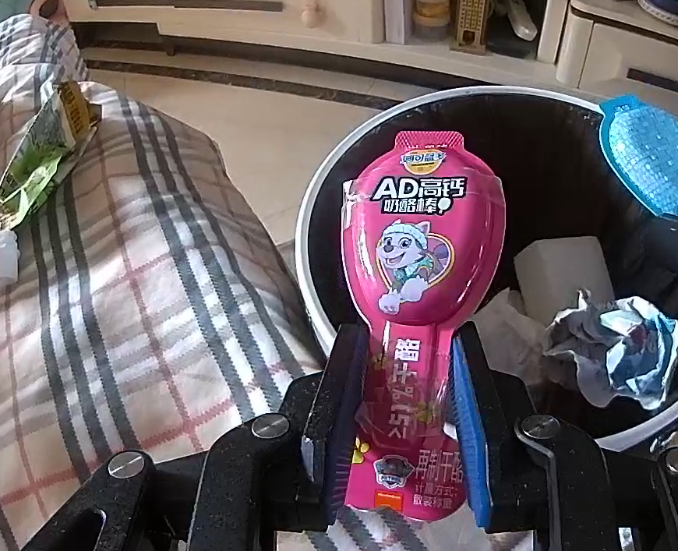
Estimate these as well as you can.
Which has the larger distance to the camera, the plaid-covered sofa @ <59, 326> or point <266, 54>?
point <266, 54>
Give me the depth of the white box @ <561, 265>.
roughly 0.246 meters
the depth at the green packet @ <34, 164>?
roughly 0.251 meters
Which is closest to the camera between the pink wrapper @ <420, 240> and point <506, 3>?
the pink wrapper @ <420, 240>
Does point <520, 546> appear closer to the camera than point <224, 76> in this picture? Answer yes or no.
yes
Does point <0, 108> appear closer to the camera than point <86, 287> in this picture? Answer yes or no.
no
